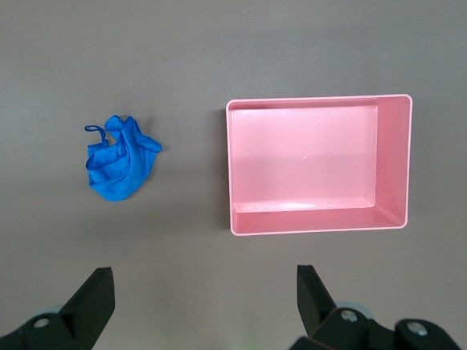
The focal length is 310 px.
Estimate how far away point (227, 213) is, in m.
0.652
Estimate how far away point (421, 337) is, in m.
0.091
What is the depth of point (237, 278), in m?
0.672
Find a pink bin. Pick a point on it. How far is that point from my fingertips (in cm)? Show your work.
Where the fingertips would meet: at (205, 271), depth ≈ 16.4 cm
Pink bin: at (317, 163), depth ≈ 63.7 cm
Forward = object depth − fingertip depth = 63.7 − 16.4 = 47.3 cm
Right of the fingertips ≈ 19.8 cm
Down from the fingertips ≈ -5.0 cm
Total distance = √(forward² + right² + down²) = √(47.3² + 19.8² + (-5.0)²) = 51.5 cm
